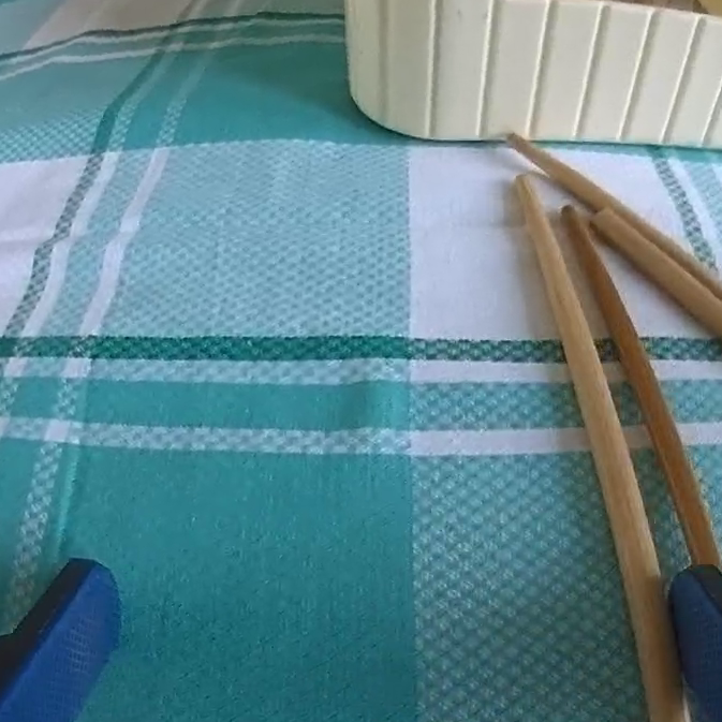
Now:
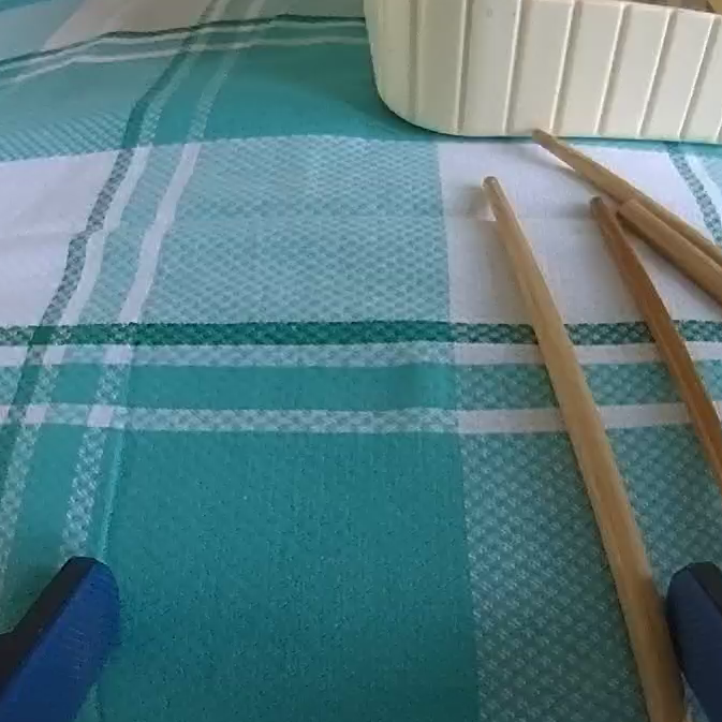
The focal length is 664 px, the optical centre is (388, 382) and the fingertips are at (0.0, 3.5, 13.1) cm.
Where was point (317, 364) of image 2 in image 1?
[270, 381]
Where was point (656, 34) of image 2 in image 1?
[636, 35]
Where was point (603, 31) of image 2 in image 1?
[580, 32]
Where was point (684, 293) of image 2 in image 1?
[658, 308]
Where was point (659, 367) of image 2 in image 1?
[623, 387]
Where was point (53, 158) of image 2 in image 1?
[24, 162]
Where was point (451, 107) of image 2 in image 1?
[422, 111]
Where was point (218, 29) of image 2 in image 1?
[197, 27]
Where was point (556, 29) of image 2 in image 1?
[530, 30]
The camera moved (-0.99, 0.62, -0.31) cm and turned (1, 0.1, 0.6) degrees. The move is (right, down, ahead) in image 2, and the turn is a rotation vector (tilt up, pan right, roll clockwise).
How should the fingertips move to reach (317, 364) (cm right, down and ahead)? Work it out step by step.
In image 1: (270, 381)
Lens distortion: small
Corrected for the turn = (270, 381) rotated by (-1, -0.1, -0.6) degrees = (269, 394)
Shift in x = 269 − 317 = -48 px
Pixels from centre = 269 − 388 = -119 px
Depth = (focal length × move right − pixels from centre × move ahead) ÷ shift = (664 × (-0.99) − (-119) × (-0.31)) ÷ (-48) = (-657.36 − 36.89) ÷ (-48) = -694.25 ÷ (-48) = 14.5 cm
Right of the camera = (x − centre x) × depth ÷ focal length = (317 − 388) × 14.5 ÷ 664 = -1.6 cm
Down from the camera = (y − centre y) × depth ÷ focal length = (364 − 382) × 14.5 ÷ 664 = -0.4 cm
Offset = (right, down, depth) − fingertips = (-1.6, -0.4, 14.5) − (0.0, 3.5, 13.1) = (-1.6, -3.9, 1.4) cm
Would closing now pinch that exact spot? no
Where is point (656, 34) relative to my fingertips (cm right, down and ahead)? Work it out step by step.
In image 1: (636, 35)
Lens distortion: too large to triangulate
Estimated depth ≈ 16.2 cm
Right of the camera ≈ 7.7 cm
Down from the camera ≈ -10.1 cm
Offset = (right, down, depth) − fingertips = (7.7, -10.1, 16.2) − (0.0, 3.5, 13.1) = (7.7, -13.6, 3.1) cm
Would closing now pinch that exact spot? no
